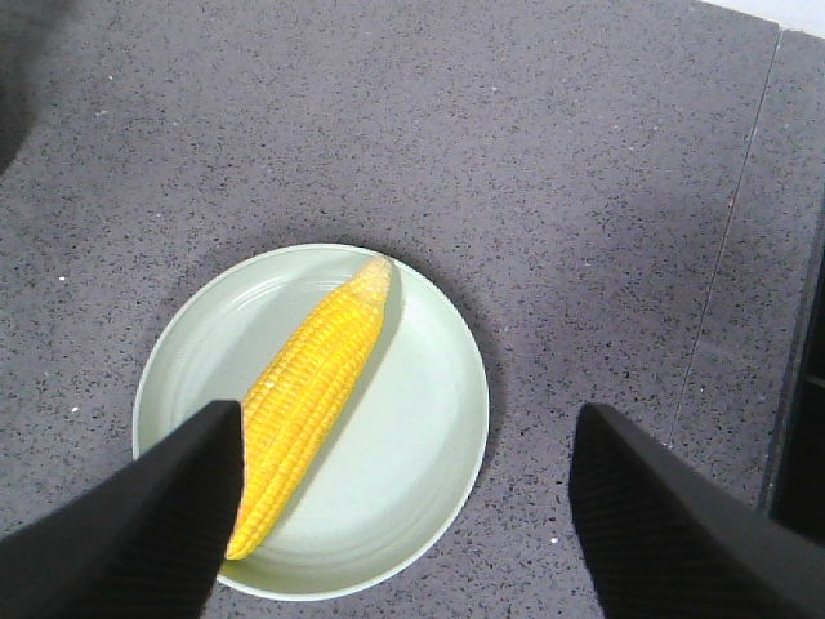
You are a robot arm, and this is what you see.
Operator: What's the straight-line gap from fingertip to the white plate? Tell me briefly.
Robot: The white plate sits 23.5 cm from the gripper's fingertips.
